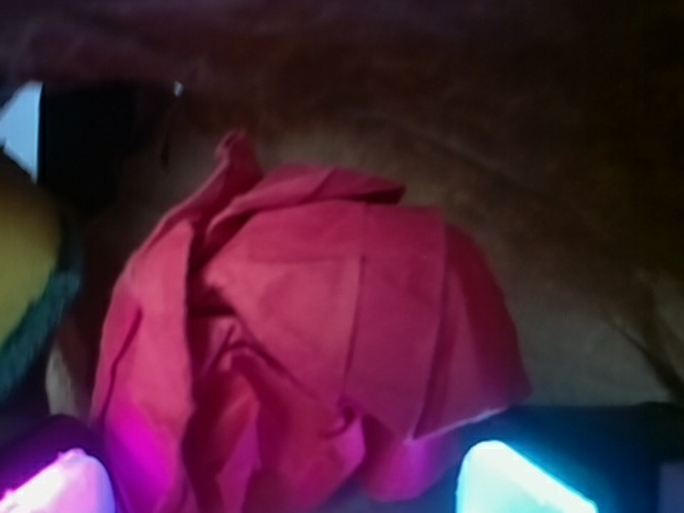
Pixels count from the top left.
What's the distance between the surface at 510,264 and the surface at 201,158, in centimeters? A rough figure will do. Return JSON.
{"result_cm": 6}
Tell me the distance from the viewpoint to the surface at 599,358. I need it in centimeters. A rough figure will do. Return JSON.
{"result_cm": 9}
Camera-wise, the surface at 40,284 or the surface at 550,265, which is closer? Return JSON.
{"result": "surface at 40,284"}
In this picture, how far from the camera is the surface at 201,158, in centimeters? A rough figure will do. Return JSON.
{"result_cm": 9}
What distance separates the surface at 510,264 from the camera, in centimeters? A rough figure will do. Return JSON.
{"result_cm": 9}
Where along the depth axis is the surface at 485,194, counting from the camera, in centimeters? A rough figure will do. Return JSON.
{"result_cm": 10}
